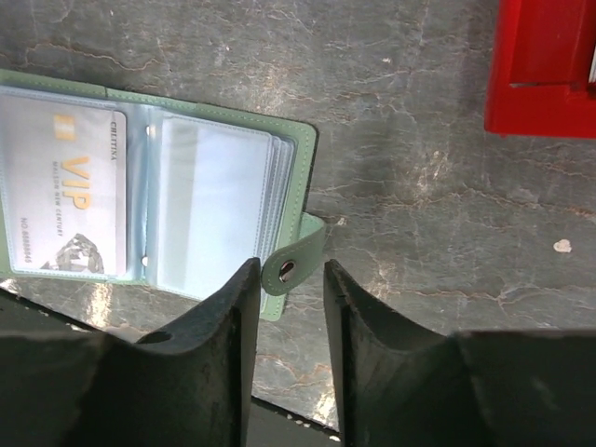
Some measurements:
**Going by depth from the camera, is the red bin at (545, 70) the nearer one relative to point (535, 225)? Return a boolean.**
true

**Please estimate how far the snap strap at (303, 252) lies from the red bin at (545, 70). I need it in centimetres.**
10.5 centimetres

**Give me the range from the camera to point (399, 167). I need it in centimetres.**
16.4 centimetres

**distance camera point (288, 88)
I need it in centimetres.**
16.3 centimetres

**Say the depth of the snap strap at (303, 252). I need it in centimetres.**
15.8 centimetres

**Is point (187, 330) less than 3 centimetres from the camera? Return a boolean.**
false

**depth from camera for point (187, 334)
I need it in centimetres.**
7.7 centimetres

**Is the distance from the camera to point (493, 201) smaller than the distance from the camera to point (562, 44)? Return a boolean.**
false

